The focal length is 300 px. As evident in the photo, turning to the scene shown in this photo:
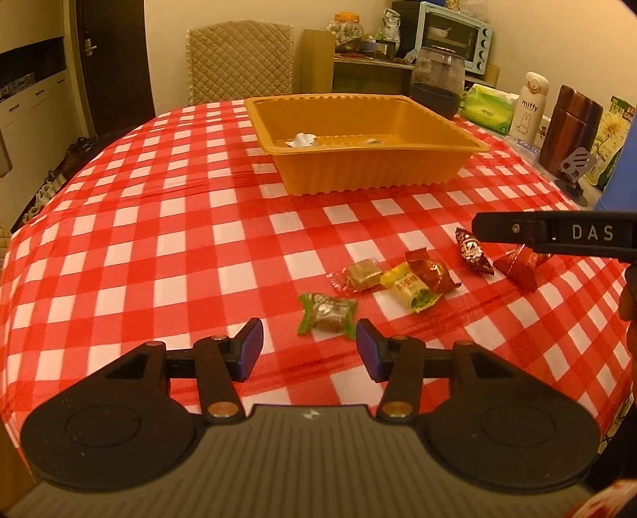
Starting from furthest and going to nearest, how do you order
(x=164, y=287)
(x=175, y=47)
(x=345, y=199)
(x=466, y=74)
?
(x=466, y=74) → (x=175, y=47) → (x=345, y=199) → (x=164, y=287)

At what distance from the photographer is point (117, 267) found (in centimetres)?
22.5

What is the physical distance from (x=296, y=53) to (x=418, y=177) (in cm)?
123.3

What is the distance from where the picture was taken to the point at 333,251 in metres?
0.254

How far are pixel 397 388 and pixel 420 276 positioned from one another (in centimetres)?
16.8

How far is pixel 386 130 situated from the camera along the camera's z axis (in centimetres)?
45.4

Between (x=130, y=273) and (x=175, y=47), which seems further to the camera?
(x=175, y=47)

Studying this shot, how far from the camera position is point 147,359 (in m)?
0.079

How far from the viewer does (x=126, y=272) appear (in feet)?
0.728

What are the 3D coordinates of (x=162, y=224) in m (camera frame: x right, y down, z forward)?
(-0.147, -0.027, 0.268)

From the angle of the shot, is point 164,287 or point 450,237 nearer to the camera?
point 164,287

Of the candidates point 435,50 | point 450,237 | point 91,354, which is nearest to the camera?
point 91,354

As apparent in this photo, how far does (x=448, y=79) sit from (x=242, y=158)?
0.489 metres

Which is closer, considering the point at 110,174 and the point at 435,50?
the point at 110,174

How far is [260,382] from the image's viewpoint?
166 mm

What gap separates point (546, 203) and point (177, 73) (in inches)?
56.99

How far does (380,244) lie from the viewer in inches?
10.35

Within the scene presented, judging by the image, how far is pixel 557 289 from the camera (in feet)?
0.743

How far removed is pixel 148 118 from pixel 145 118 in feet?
0.089

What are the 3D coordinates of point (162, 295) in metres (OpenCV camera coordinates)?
(-0.115, 0.034, 0.209)

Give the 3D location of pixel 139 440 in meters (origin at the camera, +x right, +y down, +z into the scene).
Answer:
(-0.035, 0.038, 0.044)

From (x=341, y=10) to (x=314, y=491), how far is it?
5.203 ft

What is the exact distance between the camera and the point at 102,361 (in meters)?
0.161
